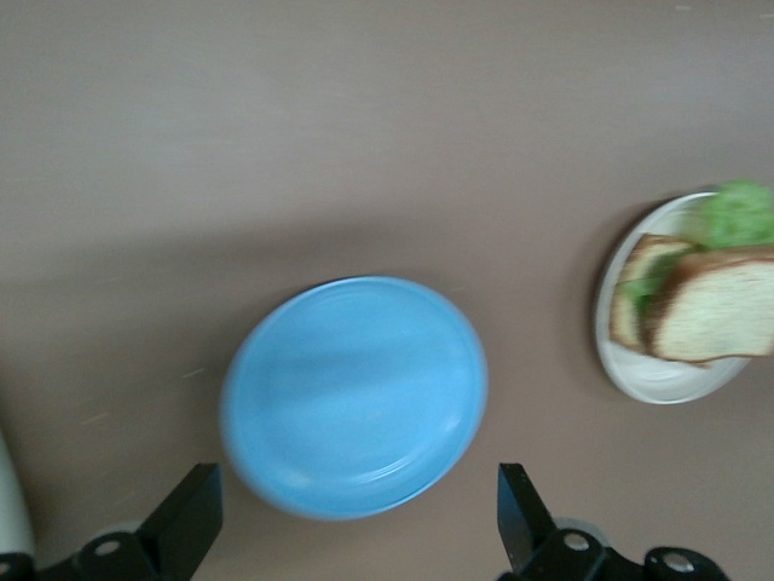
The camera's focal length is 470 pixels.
| fingers to the top bread slice at (710, 314) forward along the gripper's axis | 23.9 cm |
| the plate at (353, 402) depth | 37.9 cm |
| TCP correction for the top bread slice at (710, 314) | 28.5 cm to the right, 2.5 cm up |
